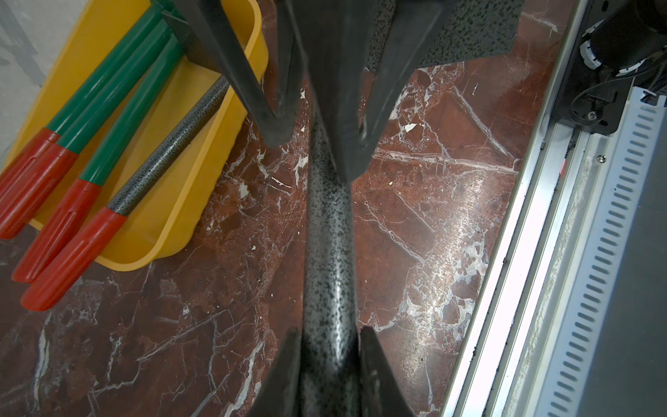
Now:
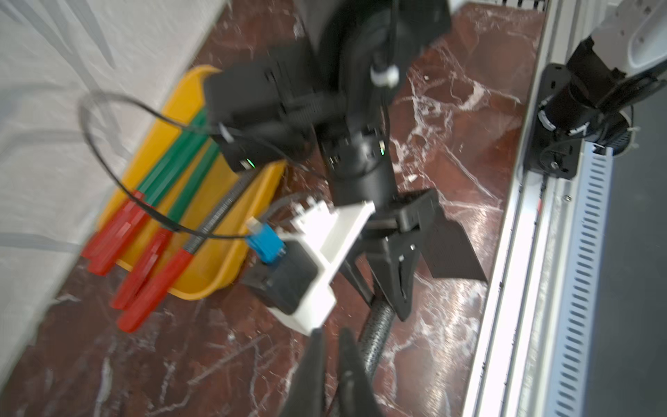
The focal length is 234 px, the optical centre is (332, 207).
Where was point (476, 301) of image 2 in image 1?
[473, 279]
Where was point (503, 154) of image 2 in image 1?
[526, 100]
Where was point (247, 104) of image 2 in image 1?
out of view
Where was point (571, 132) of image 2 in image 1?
[620, 72]
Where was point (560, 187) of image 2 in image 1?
[593, 144]
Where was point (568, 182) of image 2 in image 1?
[604, 139]
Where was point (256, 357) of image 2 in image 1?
[215, 335]
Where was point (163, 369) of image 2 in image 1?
[108, 345]
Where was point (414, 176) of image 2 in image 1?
[412, 125]
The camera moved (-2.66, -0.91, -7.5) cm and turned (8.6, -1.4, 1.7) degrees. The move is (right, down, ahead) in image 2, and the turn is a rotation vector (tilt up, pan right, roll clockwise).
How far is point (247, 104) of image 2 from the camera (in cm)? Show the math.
Match in image 1: out of view, so can't triangulate
Depth ≈ 14.6 cm
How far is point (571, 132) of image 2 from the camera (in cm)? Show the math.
Match in image 1: (620, 72)
Lens distortion: small, but non-square pixels can throw off triangulation
Depth ≈ 37.0 cm
